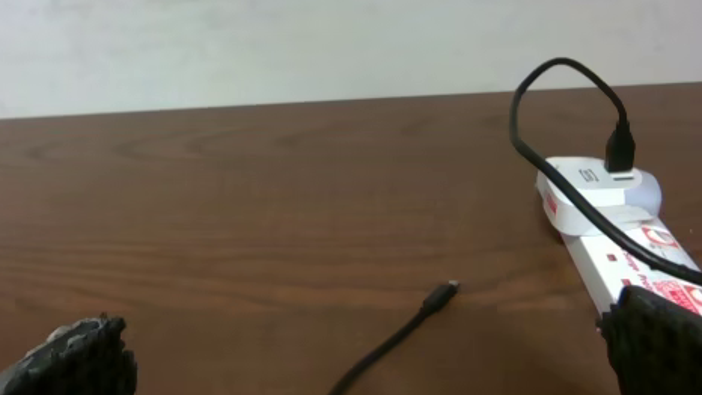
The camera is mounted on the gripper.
What's the length of the vector from the spot at (544, 379) to the spot at (543, 196), in cm?

14.9

What's the length of the vector from the spot at (283, 0) to the spot at (130, 142), in cm?

24.1

What's the length of the vector from the spot at (152, 361) to the spot at (544, 333), in cm?

23.7

